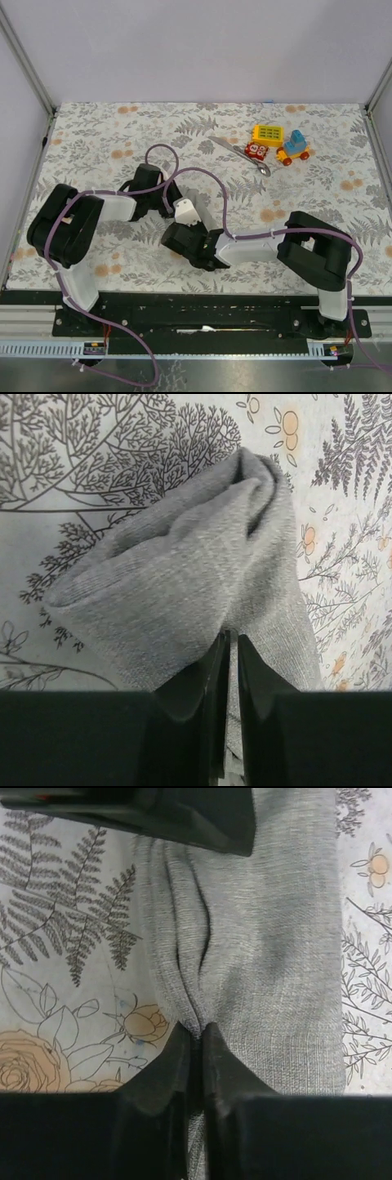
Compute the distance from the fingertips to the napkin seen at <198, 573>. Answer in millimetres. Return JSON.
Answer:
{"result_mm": 49}
